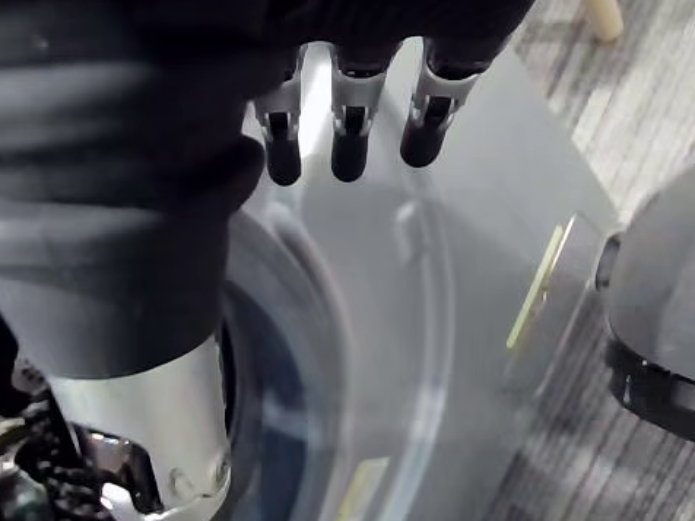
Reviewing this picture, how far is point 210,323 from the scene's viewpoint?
0.08 m

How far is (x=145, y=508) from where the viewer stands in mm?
81

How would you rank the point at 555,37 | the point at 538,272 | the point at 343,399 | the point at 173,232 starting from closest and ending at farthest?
the point at 173,232, the point at 343,399, the point at 538,272, the point at 555,37

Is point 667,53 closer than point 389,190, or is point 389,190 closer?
point 389,190

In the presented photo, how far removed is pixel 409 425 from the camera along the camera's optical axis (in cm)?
31.5

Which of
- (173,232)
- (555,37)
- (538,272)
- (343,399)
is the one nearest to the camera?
(173,232)

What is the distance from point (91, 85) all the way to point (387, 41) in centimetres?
5.2

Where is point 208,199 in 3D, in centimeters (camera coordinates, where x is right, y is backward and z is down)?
(-2.0, -6.1, -0.9)

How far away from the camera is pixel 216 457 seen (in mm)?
84

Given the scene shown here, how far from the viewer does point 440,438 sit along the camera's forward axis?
350 millimetres

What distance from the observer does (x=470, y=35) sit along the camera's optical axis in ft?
0.29

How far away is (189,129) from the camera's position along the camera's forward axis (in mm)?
54

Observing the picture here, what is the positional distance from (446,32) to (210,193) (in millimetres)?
53

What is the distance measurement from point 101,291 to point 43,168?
1.8 centimetres

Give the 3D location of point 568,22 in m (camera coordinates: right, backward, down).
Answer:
(0.310, -0.678, -0.337)

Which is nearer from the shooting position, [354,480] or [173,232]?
[173,232]

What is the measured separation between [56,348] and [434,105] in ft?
0.39

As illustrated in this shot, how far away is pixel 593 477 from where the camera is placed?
21.58 inches

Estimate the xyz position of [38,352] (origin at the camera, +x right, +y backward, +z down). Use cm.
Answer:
(-4.9, -6.5, 1.5)

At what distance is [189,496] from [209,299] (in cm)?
4.1

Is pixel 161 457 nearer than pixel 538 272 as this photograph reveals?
Yes

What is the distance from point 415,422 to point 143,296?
29.1cm

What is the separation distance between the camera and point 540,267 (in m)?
0.46
